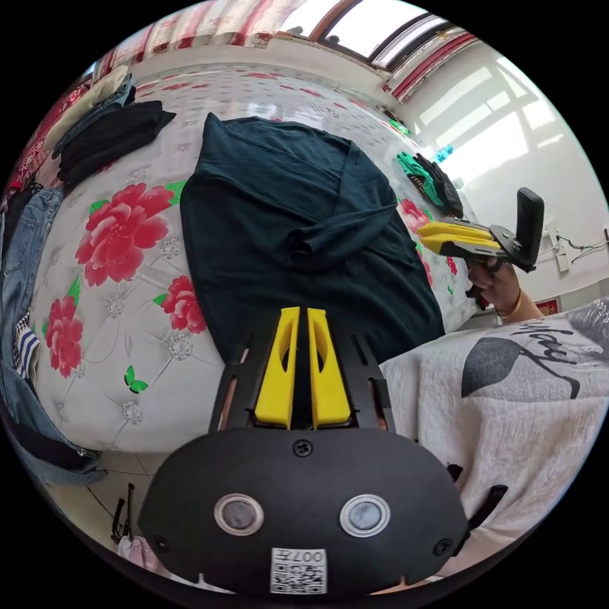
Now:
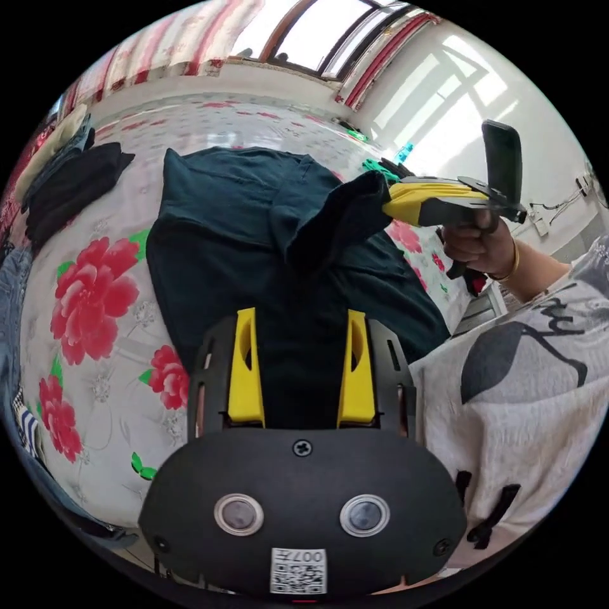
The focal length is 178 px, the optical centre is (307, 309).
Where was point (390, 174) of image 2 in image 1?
[422, 170]
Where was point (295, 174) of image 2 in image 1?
[326, 152]
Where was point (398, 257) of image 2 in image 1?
[409, 247]
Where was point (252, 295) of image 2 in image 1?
[266, 248]
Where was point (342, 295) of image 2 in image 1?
[347, 267]
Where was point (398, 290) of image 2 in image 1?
[402, 277]
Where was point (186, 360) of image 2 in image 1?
[200, 290]
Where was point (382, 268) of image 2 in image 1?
[391, 252]
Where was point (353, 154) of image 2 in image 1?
[390, 145]
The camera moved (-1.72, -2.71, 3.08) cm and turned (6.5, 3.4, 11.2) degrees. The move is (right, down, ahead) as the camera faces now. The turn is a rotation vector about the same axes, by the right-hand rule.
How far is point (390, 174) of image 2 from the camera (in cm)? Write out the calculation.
Match in image 1: (422, 170)
Lens distortion: too large to triangulate
Depth by eye ~ 55.7 cm
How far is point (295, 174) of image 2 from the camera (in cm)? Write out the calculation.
Match in image 1: (326, 152)
Lens distortion: too large to triangulate
Depth by eye ~ 38.1 cm
